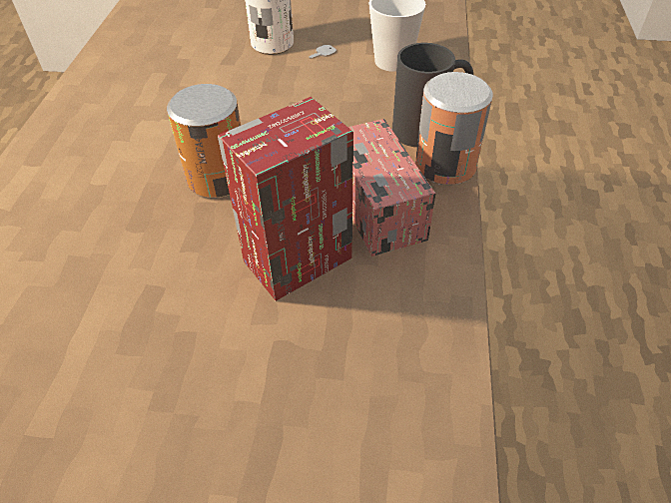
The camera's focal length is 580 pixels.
how far is it the box at (292, 194) to the cup at (393, 28)
(A) 73 centimeters (B) 129 centimeters (C) 41 centimeters (D) 23 centimeters
C
Range to the box at (292, 194)?
(A) 32 centimeters (B) 117 centimeters (C) 76 centimeters (D) 49 centimeters
D
If you stretched a string from the surface at (258, 212) straight to the can at (452, 127), how long would it be?
(A) 25 centimeters (B) 41 centimeters
A
The can at (452, 127) and the cup at (393, 28): which is further from the camera?
(A) the can (B) the cup
B
Tell me which of the surface at (10, 427) and the surface at (164, 147) sits nearer to the lens.
(A) the surface at (10, 427) (B) the surface at (164, 147)
A
Depth-wise, the surface at (210, 497) or the surface at (300, 255): which comes first?
(A) the surface at (300, 255) (B) the surface at (210, 497)
B
